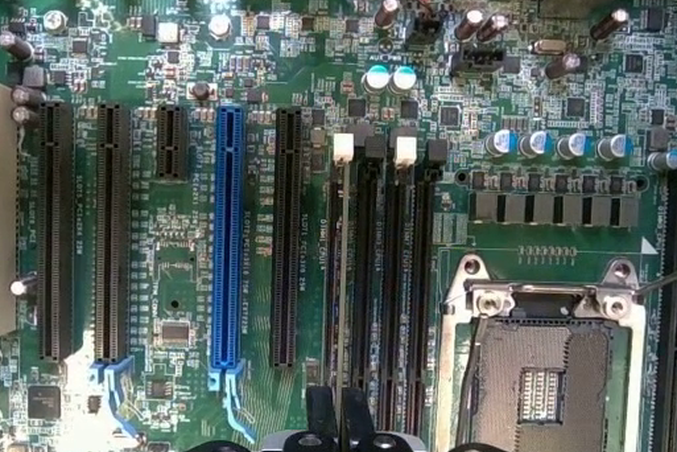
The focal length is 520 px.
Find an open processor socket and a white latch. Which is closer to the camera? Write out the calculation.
Open processor socket: at (548, 378), depth ≈ 19.0 cm
White latch: at (343, 147), depth ≈ 16.9 cm
Depths: 16.9 < 19.0
Answer: white latch
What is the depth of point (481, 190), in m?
0.187
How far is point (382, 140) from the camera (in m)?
0.170
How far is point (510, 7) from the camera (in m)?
0.184
